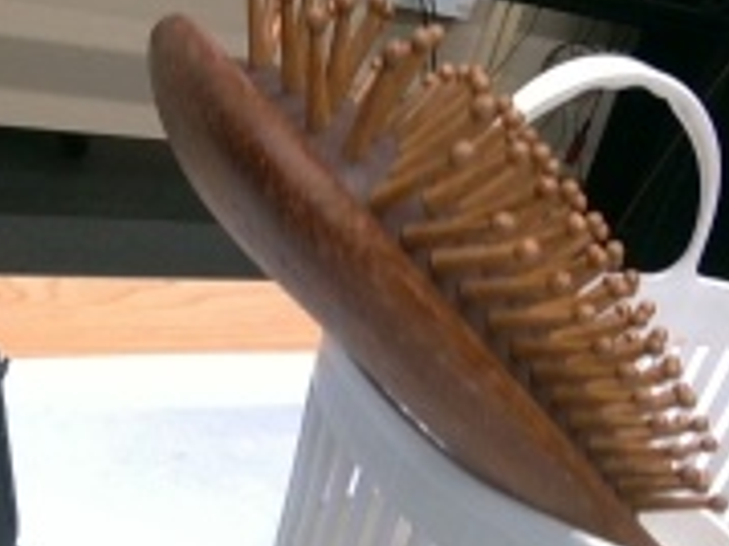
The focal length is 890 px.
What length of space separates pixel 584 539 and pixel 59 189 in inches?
73.64

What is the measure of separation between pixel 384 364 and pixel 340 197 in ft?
0.09

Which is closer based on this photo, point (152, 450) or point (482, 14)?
point (152, 450)

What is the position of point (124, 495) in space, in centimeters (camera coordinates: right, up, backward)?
(-7.3, -6.8, -26.2)

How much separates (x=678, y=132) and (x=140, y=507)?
127.4 cm

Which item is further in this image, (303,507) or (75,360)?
(75,360)

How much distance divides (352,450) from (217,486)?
0.12 metres

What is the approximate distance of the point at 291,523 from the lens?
0.661ft

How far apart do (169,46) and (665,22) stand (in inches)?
50.64

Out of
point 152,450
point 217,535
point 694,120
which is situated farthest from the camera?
point 152,450

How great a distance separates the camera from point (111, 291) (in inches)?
15.88

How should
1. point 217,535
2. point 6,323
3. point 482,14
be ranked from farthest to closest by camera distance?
point 482,14 > point 6,323 > point 217,535

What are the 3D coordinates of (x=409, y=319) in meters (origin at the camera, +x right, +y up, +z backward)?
(0.005, -0.006, -0.110)

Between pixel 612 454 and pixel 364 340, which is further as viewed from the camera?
pixel 612 454

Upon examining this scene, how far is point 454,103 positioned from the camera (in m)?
0.12

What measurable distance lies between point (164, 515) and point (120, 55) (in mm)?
1169

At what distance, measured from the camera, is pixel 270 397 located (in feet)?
1.08

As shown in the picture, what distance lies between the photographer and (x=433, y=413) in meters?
0.13

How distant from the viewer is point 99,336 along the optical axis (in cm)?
36.4

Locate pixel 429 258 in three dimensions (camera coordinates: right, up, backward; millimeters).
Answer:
(8, 2, -118)

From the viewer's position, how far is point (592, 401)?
5.28 inches

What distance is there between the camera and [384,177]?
0.12m

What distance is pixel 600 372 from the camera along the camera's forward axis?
13.2cm
